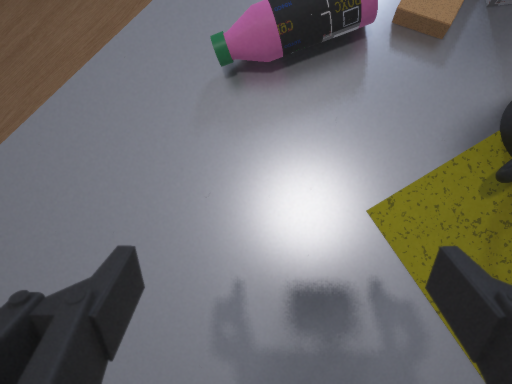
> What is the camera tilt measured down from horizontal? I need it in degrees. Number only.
76
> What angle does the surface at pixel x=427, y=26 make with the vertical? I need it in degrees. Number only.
0
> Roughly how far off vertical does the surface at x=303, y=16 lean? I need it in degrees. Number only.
54
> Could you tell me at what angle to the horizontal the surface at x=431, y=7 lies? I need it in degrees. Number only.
0
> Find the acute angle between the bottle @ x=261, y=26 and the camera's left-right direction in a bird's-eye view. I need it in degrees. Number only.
16
